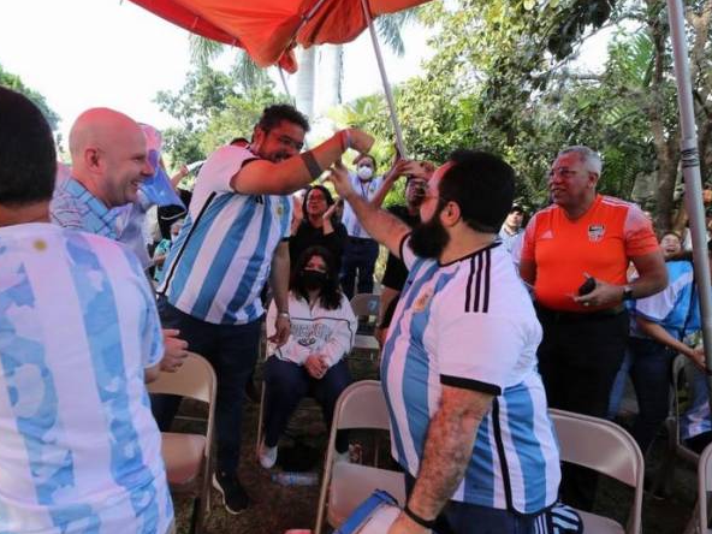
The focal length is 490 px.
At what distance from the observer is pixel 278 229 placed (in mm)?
2568

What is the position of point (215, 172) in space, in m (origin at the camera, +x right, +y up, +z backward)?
(-0.66, 0.44, -2.22)

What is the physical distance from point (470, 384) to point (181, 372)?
158 centimetres

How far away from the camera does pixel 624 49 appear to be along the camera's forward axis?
24.9 ft

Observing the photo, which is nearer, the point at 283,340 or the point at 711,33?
the point at 283,340

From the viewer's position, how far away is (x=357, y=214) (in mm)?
2313

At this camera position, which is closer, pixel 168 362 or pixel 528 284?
pixel 168 362

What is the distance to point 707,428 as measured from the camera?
3035 mm

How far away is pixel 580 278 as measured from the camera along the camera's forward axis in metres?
2.95

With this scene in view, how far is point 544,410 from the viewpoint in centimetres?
160

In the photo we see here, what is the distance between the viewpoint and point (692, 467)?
3.57m

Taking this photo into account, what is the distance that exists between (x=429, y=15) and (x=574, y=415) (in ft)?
25.0

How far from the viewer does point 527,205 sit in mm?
8087

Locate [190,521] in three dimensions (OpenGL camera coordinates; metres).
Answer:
(-0.88, -1.35, -2.42)

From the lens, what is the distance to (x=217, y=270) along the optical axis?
93.3 inches

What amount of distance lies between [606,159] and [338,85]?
18.1m

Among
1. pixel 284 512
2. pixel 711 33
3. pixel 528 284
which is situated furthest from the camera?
pixel 711 33

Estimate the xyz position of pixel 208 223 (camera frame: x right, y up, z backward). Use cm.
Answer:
(-75, 22, -238)

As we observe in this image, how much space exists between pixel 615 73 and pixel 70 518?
8532 mm

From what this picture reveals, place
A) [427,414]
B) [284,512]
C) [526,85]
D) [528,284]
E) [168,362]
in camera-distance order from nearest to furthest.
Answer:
[168,362] → [427,414] → [284,512] → [528,284] → [526,85]

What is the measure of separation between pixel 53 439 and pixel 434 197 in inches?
49.7

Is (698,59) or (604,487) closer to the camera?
(604,487)

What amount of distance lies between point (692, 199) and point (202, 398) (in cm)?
241
